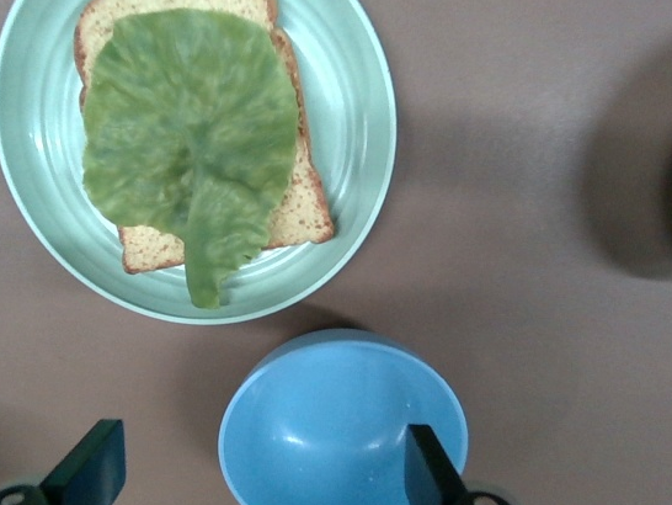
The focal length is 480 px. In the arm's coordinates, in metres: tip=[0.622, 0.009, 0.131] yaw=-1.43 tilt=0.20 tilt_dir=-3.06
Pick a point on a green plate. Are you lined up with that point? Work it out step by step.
Green plate: pixel (347, 85)
Going straight down, the gripper lands at: (280, 308)
Offset right in the picture: about 0.038 m
Offset up in the picture: about 0.126 m
Picture right, in the arm's axes = (cos(yaw), sin(yaw)) = (cos(-1.43), sin(-1.43)) = (0.140, -0.990)
Picture up, in the arm's axes = (-sin(yaw), cos(yaw)) = (0.990, 0.140)
Move = offset right * picture right + offset up * picture up = 0.038 * (0.140, -0.990) + 0.126 * (0.990, 0.140) = (0.130, -0.020) m
Target = tip + move = (0.622, 0.009) + (0.130, -0.020) = (0.752, -0.011) m
Length of the move = sqrt(0.130^2 + (-0.020)^2) = 0.132 m
Lined up (within 0.02 m)? 0.132 >= 0.02, so no
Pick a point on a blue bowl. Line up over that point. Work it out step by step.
Blue bowl: pixel (312, 436)
Going straight down, the gripper lands at: (280, 308)
Offset right in the picture: about 0.018 m
Offset up in the picture: about -0.086 m
Picture right, in the arm's axes = (cos(yaw), sin(yaw)) = (cos(-1.43), sin(-1.43)) = (0.140, -0.990)
Picture up, in the arm's axes = (-sin(yaw), cos(yaw)) = (0.990, 0.140)
Move = offset right * picture right + offset up * picture up = 0.018 * (0.140, -0.990) + (-0.086) * (0.990, 0.140) = (-0.083, -0.030) m
Target = tip + move = (0.622, 0.009) + (-0.083, -0.030) = (0.539, -0.021) m
Length of the move = sqrt((-0.083)^2 + (-0.030)^2) = 0.088 m
Lined up already (within 0.02 m)? 0.088 >= 0.02, so no
